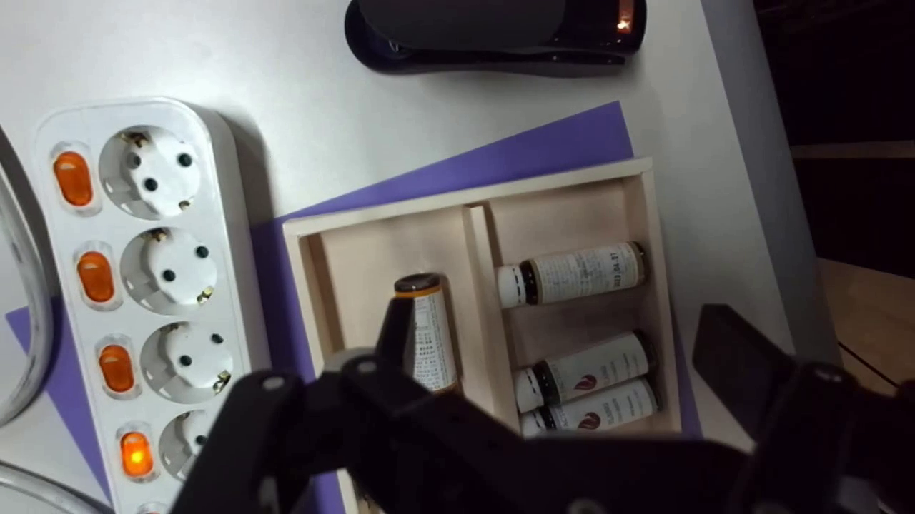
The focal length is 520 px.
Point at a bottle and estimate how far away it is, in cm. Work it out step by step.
Position in the image: (560, 379)
Opposite edges: (515, 394), (652, 348)
Span in pixels = sqrt((652 - 515)^2 + (394 - 348)^2) = 145 px
True span: about 7.7 cm
Distance from the camera = focal length * true span / span in pixels = 520 * 7.7 / 145 = 27.6 cm
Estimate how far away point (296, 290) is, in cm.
24.7
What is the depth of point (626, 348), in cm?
27.9
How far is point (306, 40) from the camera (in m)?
0.253
